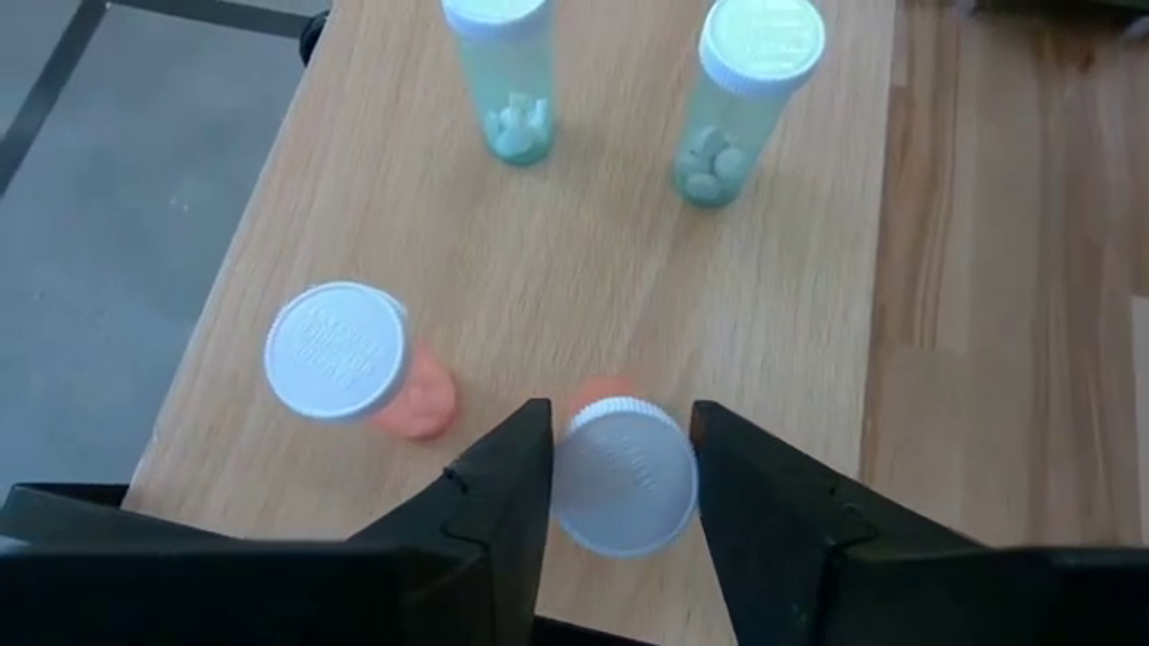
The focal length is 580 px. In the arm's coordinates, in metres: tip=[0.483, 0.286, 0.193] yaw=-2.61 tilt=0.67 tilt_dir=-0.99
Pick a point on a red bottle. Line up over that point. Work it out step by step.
Red bottle: at (618, 476)
Spot straight below the gripper: (632, 429)
Offset right in the image ~ -0.003 m
Offset up in the image ~ -0.009 m
Image right, in the arm's axes = (cos(yaw), sin(yaw)) = (cos(-2.61), sin(-2.61)) = (-0.862, -0.507)
Image up, in the arm's axes = (-sin(yaw), cos(yaw)) = (0.507, -0.862)
Move = offset right * image right + offset up * image up = -0.003 * (-0.862, -0.507) + (-0.009) * (0.507, -0.862) = (-0.002, 0.009) m
Target = tip + move = (0.483, 0.286) + (-0.002, 0.009) = (0.481, 0.295) m
Length of the move = sqrt((-0.002)**2 + 0.009**2) = 0.009 m
Lined up before the move (within 0.02 m)? 0.009 < 0.02, so yes
